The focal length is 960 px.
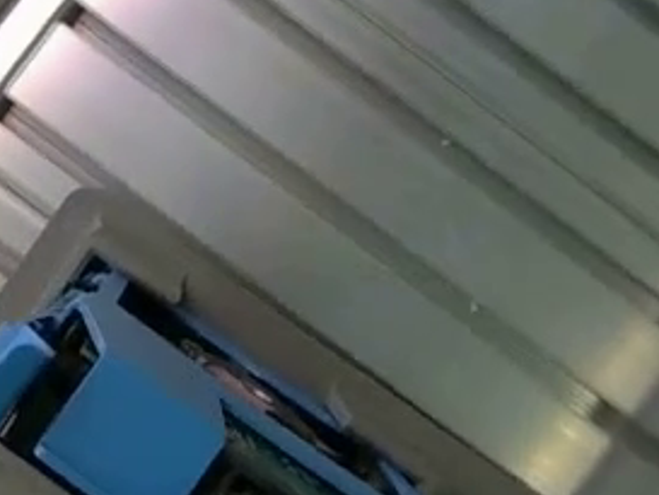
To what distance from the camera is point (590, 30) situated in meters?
0.335

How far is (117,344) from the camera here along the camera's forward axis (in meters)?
0.170

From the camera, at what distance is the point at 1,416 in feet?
0.515

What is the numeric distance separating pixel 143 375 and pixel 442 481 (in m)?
0.189

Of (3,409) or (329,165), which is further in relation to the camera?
(329,165)

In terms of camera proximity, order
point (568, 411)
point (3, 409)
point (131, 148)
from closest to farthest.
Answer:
point (3, 409), point (131, 148), point (568, 411)

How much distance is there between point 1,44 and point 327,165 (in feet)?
0.386

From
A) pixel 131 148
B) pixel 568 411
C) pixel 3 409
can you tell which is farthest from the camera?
pixel 568 411

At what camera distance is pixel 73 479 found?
0.528 feet

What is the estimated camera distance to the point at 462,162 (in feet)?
1.091

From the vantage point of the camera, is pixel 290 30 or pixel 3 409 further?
pixel 290 30

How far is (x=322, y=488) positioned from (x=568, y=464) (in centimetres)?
16.6

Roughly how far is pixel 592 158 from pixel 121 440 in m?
0.224

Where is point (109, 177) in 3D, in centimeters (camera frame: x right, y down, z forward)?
(-7.4, -2.3, 31.6)

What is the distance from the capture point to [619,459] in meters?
0.347

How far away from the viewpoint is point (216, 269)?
0.318m

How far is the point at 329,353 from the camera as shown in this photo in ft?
1.063

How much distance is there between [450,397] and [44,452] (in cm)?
19.8

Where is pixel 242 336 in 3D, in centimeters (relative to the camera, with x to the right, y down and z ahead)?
(-2.9, 2.9, 31.8)

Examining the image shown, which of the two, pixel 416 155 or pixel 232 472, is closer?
pixel 232 472

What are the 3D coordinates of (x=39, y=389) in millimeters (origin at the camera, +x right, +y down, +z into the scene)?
(-50, 25, 163)

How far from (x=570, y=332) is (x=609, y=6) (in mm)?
112

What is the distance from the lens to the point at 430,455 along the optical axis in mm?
332
